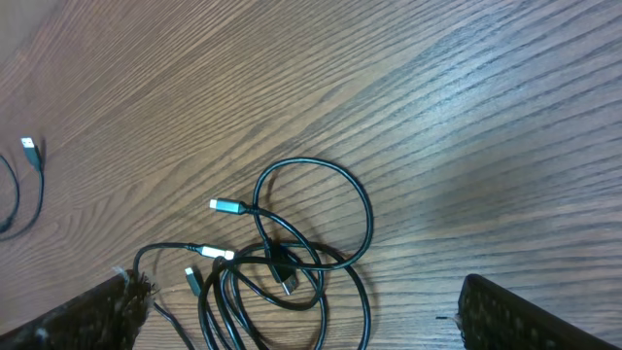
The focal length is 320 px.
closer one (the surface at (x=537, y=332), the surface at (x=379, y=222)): surface at (x=537, y=332)
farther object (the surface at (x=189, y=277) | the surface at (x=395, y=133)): surface at (x=189, y=277)
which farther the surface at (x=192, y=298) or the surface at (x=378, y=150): surface at (x=192, y=298)
